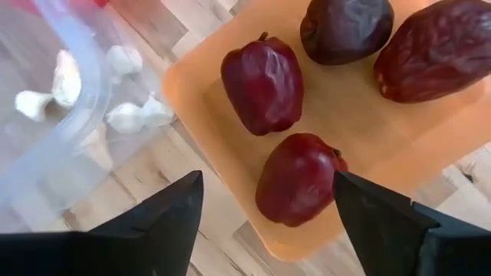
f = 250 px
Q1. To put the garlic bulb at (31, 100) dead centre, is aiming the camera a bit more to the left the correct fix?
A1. Yes.

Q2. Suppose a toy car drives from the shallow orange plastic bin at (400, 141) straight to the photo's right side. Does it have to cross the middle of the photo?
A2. No.

